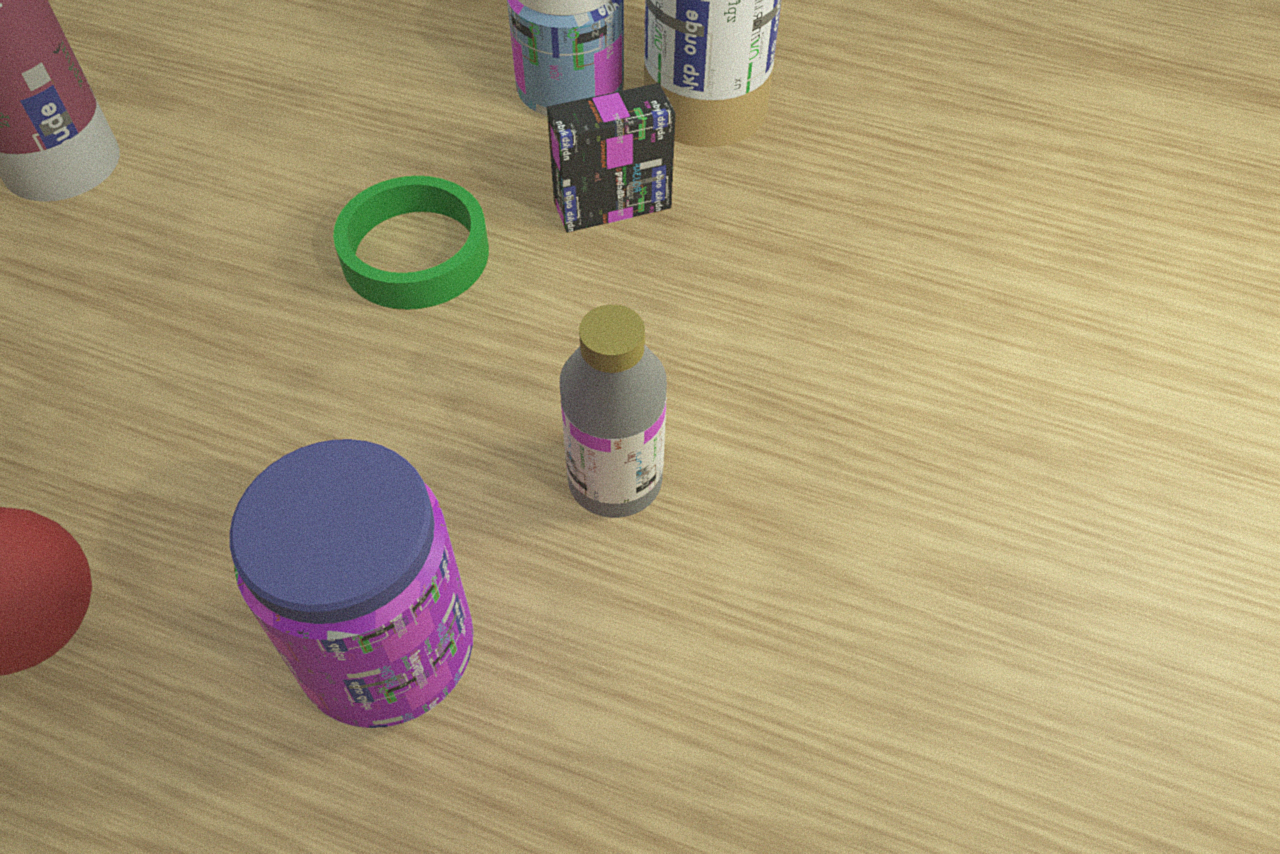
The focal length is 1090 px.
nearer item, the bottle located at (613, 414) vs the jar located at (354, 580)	The jar
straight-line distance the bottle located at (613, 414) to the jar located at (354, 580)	14.7 centimeters
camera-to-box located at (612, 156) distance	66.6 centimeters
